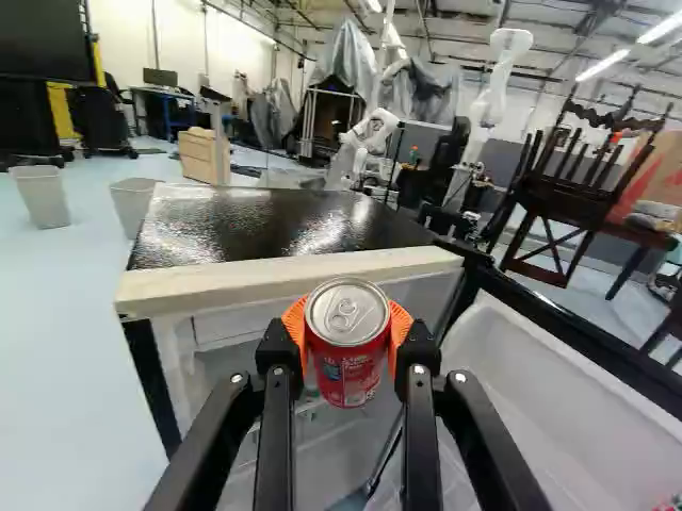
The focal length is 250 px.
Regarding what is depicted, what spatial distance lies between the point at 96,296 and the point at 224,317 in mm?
1505

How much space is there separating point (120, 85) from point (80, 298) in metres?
6.272

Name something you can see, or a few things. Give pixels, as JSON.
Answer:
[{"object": "red drink can", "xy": [347, 357]}]

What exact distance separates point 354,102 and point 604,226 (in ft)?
14.349

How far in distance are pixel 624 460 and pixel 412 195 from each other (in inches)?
123.69

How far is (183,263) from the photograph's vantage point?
0.273m

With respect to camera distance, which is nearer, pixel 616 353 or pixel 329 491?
pixel 616 353

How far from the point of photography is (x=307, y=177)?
4263 millimetres

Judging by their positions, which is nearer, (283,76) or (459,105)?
(459,105)

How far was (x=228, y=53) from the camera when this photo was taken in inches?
250.28

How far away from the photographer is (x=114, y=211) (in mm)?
2134

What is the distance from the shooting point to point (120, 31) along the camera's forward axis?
4490mm

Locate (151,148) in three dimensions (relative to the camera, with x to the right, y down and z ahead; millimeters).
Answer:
(-3750, -2194, 4720)

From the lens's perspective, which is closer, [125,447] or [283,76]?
[125,447]

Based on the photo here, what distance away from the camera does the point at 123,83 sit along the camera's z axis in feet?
16.314

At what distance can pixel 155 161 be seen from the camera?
13.086 feet

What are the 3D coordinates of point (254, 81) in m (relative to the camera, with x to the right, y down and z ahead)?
(-2.822, -5.330, 7.316)

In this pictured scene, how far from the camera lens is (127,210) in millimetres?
1674
